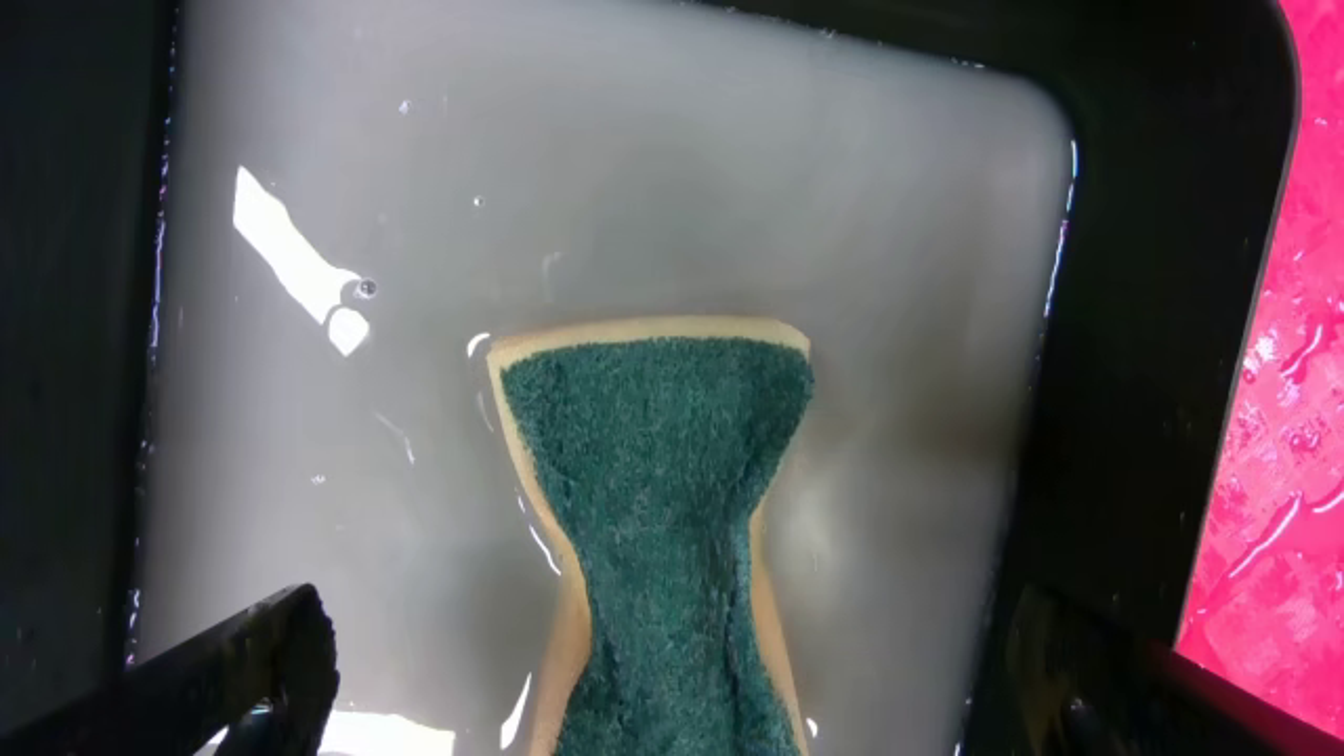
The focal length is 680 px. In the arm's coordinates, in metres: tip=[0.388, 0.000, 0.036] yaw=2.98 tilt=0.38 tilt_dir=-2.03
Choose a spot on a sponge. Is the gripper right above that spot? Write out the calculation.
Sponge: pixel (652, 406)
Spot straight below the gripper: (654, 574)
Gap right in the image ~ -0.001 m
Gap up in the image ~ 0.028 m
Image right, in the arm's axes = (cos(yaw), sin(yaw)) = (cos(2.98), sin(2.98)) = (-0.987, 0.161)
Image up, in the arm's axes = (-sin(yaw), cos(yaw)) = (-0.161, -0.987)
Move = gap right * image right + gap up * image up = -0.001 * (-0.987, 0.161) + 0.028 * (-0.161, -0.987) = (-0.004, -0.028) m
New position = tip + move = (0.388, 0.000) + (-0.004, -0.028) = (0.384, -0.028) m
Length of the move = sqrt((-0.004)**2 + (-0.028)**2) = 0.028 m
Lined up (within 0.02 m)? 0.028 >= 0.02, so no
